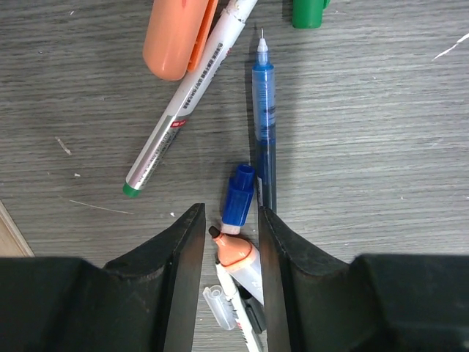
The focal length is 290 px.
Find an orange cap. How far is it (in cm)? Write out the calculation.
Position in the image: (179, 23)
Endpoints: (148, 29), (205, 43)
Apparent size = √((205 - 148)² + (43 - 29)²) = 59 px
True size ≈ 2.1 cm
Distance from the camera = focal length · true size / apparent size = 290 · 2.1 / 59 = 10.3 cm
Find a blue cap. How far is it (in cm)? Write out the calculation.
Position in the image: (242, 183)
Endpoints: (234, 225), (245, 165)
Apparent size = √((245 - 234)² + (225 - 165)²) = 61 px
True size ≈ 3.3 cm
Distance from the camera = focal length · true size / apparent size = 290 · 3.3 / 61 = 15.7 cm
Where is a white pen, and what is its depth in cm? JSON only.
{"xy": [230, 25], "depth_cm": 10.7}
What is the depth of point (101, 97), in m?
0.131
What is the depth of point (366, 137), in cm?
13.8
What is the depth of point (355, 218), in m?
0.165
